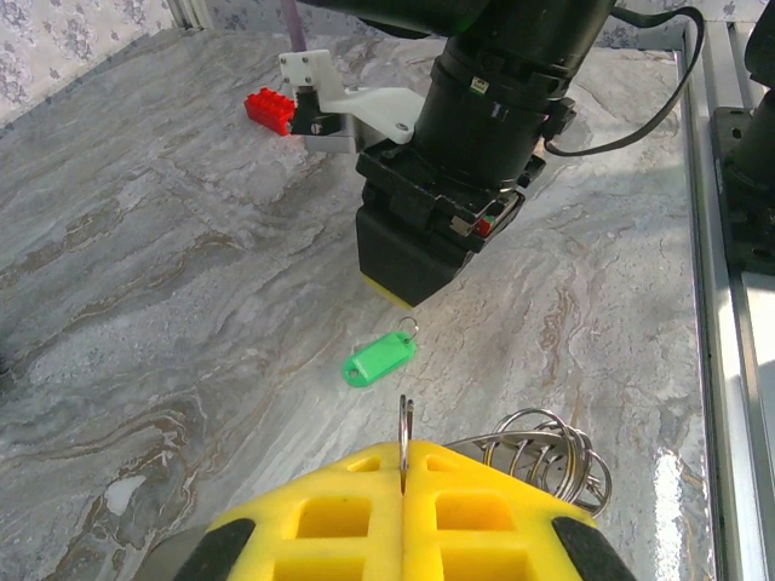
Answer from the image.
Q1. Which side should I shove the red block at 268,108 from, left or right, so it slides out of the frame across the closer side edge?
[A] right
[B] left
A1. A

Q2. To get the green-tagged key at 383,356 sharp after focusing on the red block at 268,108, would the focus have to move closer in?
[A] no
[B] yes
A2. B

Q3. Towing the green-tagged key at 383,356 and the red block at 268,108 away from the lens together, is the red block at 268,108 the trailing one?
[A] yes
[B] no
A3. B

